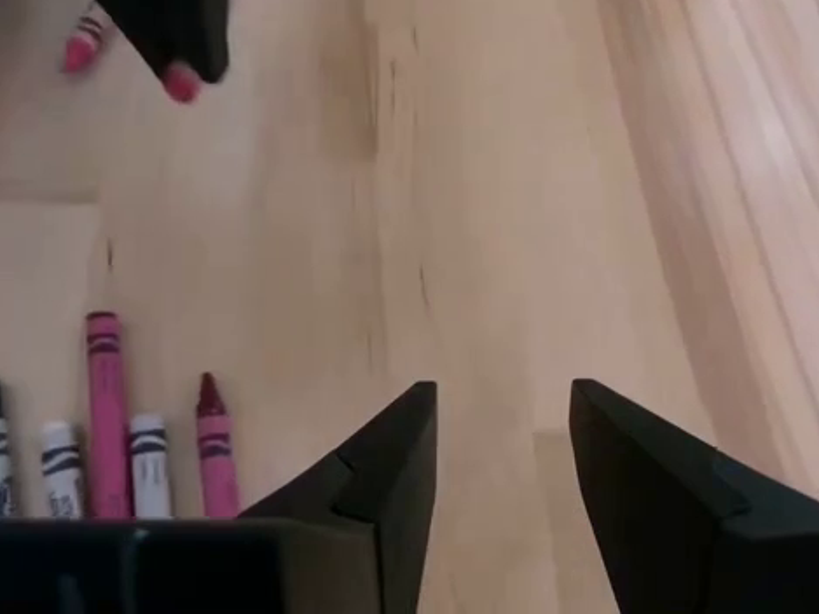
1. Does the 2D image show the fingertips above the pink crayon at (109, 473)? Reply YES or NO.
YES
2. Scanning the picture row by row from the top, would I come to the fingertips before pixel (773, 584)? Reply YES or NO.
YES
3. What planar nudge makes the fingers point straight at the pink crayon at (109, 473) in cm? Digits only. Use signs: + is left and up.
[10.4, -4.1]
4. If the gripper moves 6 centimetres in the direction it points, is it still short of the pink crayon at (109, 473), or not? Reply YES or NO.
NO
